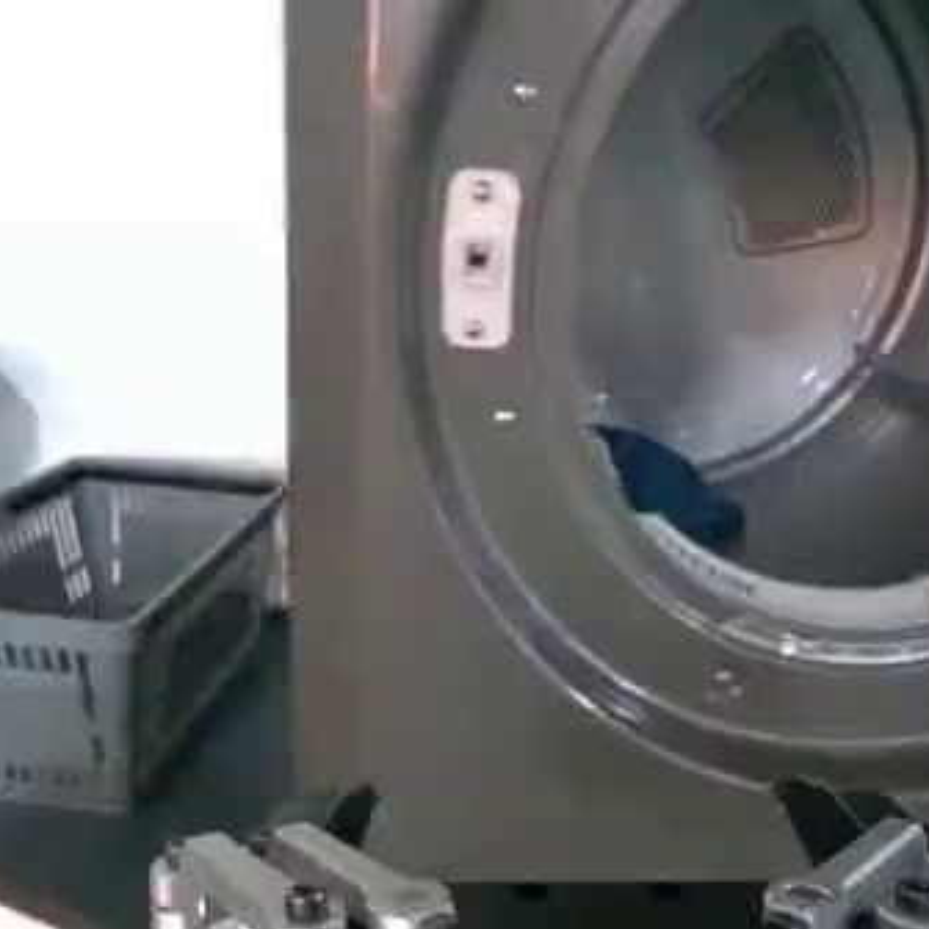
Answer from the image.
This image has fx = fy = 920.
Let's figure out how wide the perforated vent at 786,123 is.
0.013 m.
